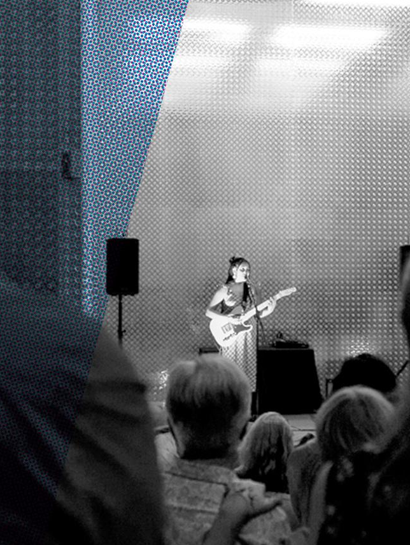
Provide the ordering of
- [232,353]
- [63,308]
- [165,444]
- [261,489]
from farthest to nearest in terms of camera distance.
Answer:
1. [232,353]
2. [165,444]
3. [261,489]
4. [63,308]

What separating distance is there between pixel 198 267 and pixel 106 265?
25.2ft

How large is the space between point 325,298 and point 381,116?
1.99 meters

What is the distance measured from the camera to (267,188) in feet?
27.4

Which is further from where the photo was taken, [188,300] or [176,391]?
[188,300]

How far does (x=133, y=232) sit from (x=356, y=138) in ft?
8.24

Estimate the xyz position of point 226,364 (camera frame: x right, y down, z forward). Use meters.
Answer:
(0.04, 0.19, 1.68)

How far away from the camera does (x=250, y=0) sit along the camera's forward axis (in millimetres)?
8376

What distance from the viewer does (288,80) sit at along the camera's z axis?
841 centimetres

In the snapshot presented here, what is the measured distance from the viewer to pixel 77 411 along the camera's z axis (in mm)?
418

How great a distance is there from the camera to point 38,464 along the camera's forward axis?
410 millimetres

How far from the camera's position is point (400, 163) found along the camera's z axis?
8.50 metres

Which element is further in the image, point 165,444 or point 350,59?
point 350,59

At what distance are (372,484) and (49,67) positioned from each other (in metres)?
0.67

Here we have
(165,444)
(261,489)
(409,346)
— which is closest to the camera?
(409,346)

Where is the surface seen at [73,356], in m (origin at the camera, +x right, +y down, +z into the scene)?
(-0.06, 0.04, 0.40)

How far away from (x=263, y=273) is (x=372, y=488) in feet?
24.1

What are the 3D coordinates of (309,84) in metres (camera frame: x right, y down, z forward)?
(1.08, -1.93, 8.44)

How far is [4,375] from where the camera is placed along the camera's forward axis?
0.39m

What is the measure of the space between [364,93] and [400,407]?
7.91m

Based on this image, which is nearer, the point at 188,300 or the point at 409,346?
the point at 409,346

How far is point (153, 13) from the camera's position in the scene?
49cm

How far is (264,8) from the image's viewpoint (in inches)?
331
